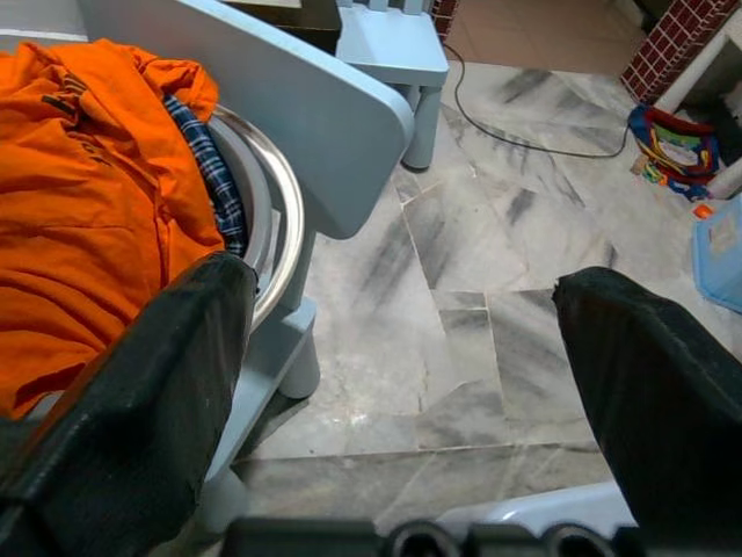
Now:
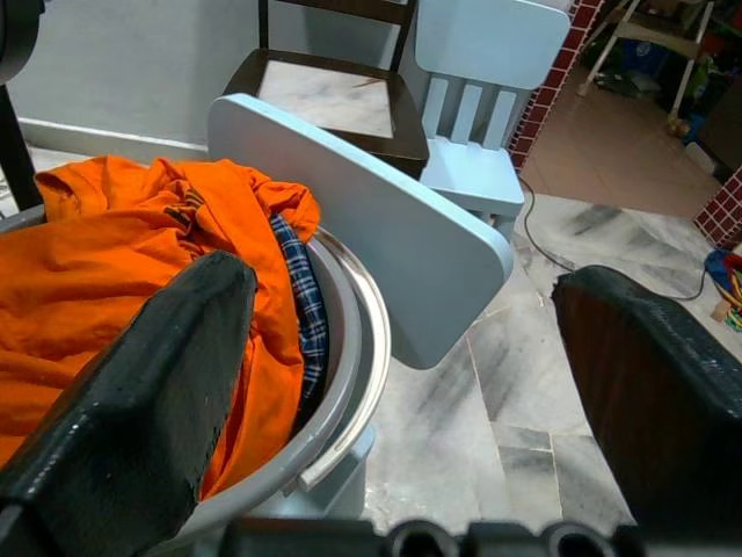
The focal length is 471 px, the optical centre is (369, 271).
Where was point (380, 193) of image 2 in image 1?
[277, 62]
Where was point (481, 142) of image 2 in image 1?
[402, 7]
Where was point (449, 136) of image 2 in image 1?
[367, 3]
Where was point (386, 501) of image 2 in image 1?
[340, 370]
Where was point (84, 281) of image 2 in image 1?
out of view
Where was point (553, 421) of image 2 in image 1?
[487, 282]
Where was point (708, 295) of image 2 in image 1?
[629, 150]
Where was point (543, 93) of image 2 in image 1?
out of view
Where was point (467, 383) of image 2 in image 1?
[407, 258]
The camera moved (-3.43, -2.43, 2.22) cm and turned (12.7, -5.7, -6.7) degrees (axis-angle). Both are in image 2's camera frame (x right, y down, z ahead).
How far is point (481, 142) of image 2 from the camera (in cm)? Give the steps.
In image 1: (402, 7)
Lens distortion: small
Corrected for the turn = (402, 7) rotated by (-12.7, 5.7, 6.7) degrees = (467, 136)
Disparity in x = 467 - 481 = -14 px
Pixels from centre = 467 - 369 = 98 px
Depth = (focal length * move right - pixels from centre * move ahead) / disparity = (471 * (-3.43) - 98 * 2.22) / (-14) = (-1615.53 - 217.56) / (-14) = -1833.09 / (-14) = 130.9 cm
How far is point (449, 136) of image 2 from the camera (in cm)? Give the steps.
In image 1: (367, 3)
Lens distortion: small
Corrected for the turn = (367, 3) rotated by (-12.7, 5.7, 6.7) degrees = (435, 130)
Disparity in x = 435 - 449 = -14 px
Pixels from centre = 435 - 369 = 66 px
Depth = (focal length * move right - pixels from centre * move ahead) / disparity = (471 * (-3.43) - 66 * 2.22) / (-14) = (-1615.53 - 146.52) / (-14) = -1762.05 / (-14) = 125.9 cm
